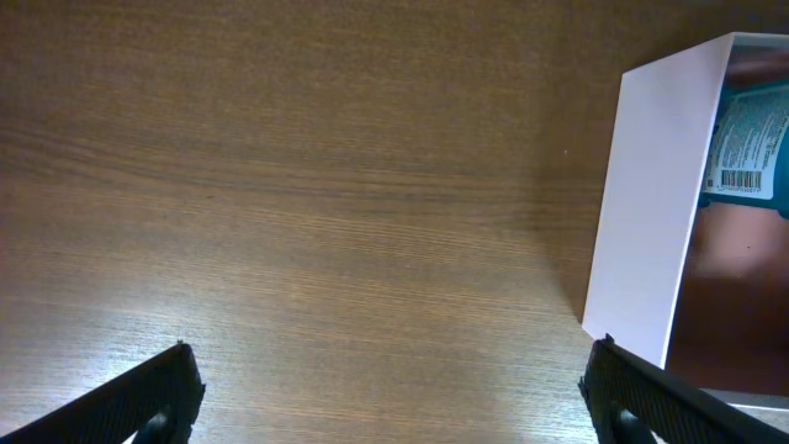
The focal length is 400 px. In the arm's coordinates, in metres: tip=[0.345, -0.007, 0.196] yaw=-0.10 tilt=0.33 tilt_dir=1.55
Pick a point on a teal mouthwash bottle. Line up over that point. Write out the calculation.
Teal mouthwash bottle: pixel (746, 173)
Where the gripper would land: (402, 231)
Error right in the picture ~ 0.180 m
Error up in the picture ~ 0.045 m
Picture right, in the arm's axes = (cos(yaw), sin(yaw)) = (cos(-0.10), sin(-0.10)) = (0.995, -0.100)
Picture up, in the arm's axes = (-sin(yaw), cos(yaw)) = (0.100, 0.995)
Move = error right * picture right + error up * picture up = 0.180 * (0.995, -0.100) + 0.045 * (0.100, 0.995) = (0.184, 0.027) m
New position = tip + move = (0.345, -0.007) + (0.184, 0.027) = (0.529, 0.020) m
Distance to move = sqrt(0.184**2 + 0.027**2) = 0.186 m
Lined up before moving (within 0.02 m)? 0.186 >= 0.02, so no
